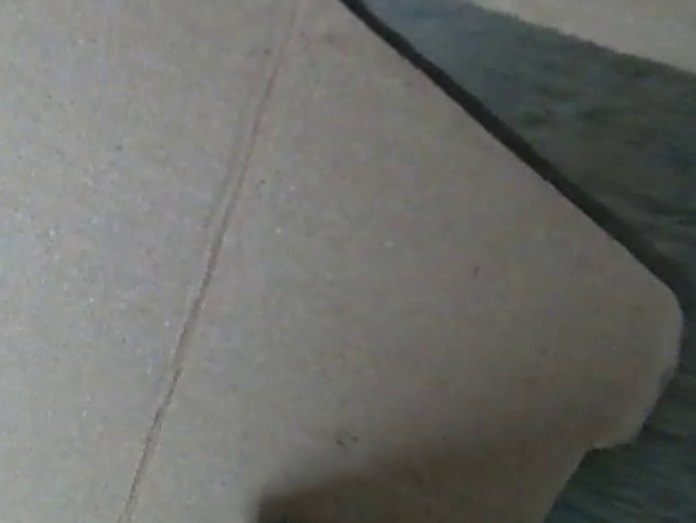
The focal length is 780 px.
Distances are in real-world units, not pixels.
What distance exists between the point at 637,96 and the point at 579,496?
0.133ft

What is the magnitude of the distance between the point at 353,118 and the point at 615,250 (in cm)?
2.8

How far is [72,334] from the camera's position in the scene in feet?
0.305

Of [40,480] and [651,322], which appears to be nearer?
[651,322]

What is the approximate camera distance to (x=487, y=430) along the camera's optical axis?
0.271 feet

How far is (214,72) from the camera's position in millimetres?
81

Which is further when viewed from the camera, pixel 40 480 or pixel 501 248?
pixel 40 480

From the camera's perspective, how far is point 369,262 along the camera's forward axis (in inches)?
3.19

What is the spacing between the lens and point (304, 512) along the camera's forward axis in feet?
0.296

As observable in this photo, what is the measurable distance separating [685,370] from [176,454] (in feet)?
0.186

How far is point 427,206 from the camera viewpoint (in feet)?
0.257

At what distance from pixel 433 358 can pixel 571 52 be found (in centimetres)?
3.2

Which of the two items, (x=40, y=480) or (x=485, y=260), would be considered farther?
(x=40, y=480)

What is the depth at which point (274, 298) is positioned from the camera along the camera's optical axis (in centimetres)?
8.5

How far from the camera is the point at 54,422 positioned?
3.81 inches

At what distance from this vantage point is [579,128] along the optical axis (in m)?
0.074

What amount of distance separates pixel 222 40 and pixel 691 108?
0.044m

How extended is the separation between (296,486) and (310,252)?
28 mm

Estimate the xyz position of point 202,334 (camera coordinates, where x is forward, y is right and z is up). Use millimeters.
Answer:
(88, -17, -8)

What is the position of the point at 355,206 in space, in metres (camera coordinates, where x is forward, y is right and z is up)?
(0.080, 0.001, 0.006)

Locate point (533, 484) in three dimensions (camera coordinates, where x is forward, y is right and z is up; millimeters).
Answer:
(84, 19, -23)
